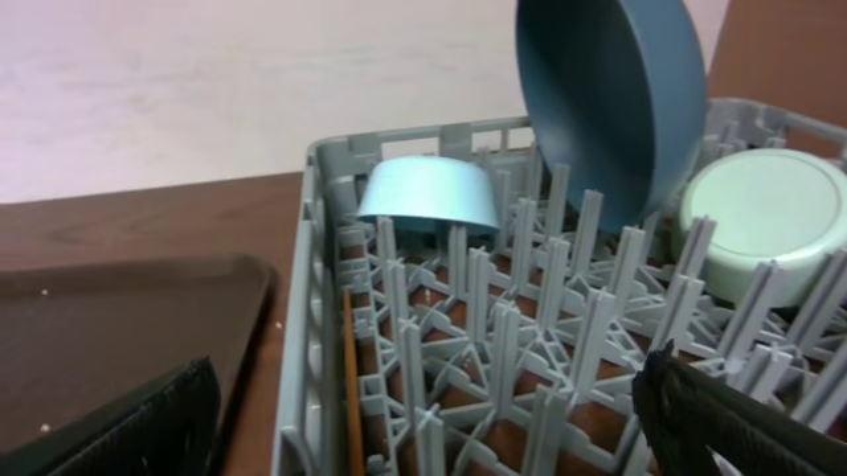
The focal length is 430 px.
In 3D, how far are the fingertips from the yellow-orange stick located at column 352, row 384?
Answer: 18.8 cm
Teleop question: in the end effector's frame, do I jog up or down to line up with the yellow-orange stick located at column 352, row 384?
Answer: down
